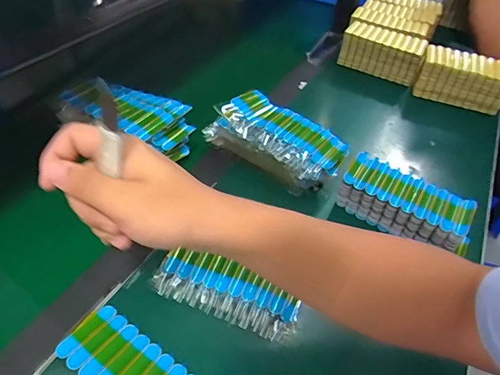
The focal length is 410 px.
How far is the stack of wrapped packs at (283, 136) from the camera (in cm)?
57.7
